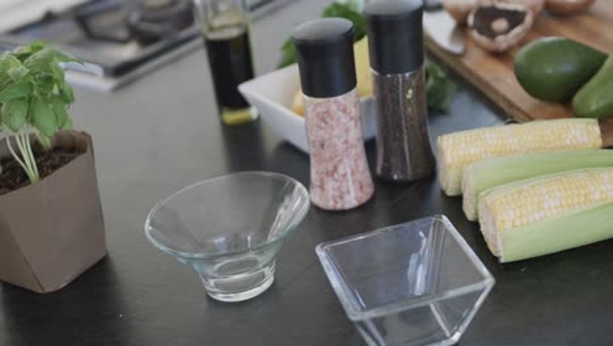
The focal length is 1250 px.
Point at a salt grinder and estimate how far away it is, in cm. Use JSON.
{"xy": [333, 114], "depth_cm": 119.7}
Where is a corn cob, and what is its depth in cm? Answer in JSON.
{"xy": [510, 144], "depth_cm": 120.7}
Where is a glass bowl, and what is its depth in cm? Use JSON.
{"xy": [229, 230], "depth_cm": 120.0}
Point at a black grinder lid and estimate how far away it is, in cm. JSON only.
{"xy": [325, 57], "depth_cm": 115.6}
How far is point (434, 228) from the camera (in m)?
1.120
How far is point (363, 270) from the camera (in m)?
1.113
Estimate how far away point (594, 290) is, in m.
1.076
